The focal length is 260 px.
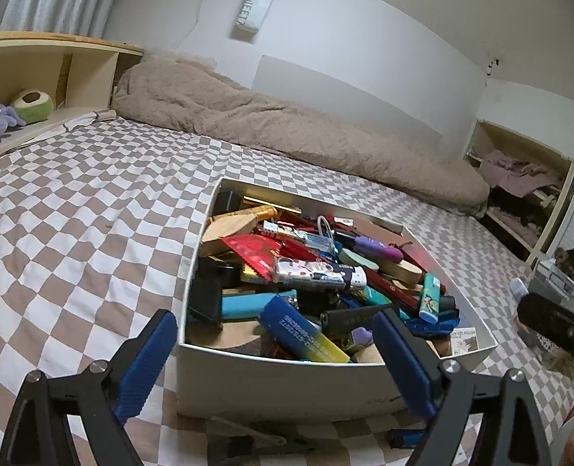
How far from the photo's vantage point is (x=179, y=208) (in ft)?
1.456

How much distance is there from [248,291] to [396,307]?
0.410 ft

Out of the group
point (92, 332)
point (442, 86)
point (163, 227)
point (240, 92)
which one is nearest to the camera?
point (92, 332)

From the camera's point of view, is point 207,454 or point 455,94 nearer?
point 207,454

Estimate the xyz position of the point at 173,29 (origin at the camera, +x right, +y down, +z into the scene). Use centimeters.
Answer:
(-53.3, -100.5, 90.2)

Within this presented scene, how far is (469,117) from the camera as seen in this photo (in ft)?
4.246

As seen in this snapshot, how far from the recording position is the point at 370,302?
0.212m

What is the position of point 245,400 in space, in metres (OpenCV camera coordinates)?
(-0.027, 0.112, 0.148)

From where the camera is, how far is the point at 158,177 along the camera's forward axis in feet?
1.684

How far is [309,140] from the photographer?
100.1 cm

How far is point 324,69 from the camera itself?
111.9 cm

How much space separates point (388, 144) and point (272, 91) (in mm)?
608

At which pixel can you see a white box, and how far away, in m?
(275, 382), 0.137 m

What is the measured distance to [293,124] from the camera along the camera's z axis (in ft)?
3.313

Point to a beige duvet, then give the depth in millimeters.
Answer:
(296,126), 1008 millimeters

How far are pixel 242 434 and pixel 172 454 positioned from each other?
0.060 m

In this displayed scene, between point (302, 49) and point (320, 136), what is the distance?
50.9 centimetres

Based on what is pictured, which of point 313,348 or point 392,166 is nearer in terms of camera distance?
point 313,348

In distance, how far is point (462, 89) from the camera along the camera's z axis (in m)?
1.194
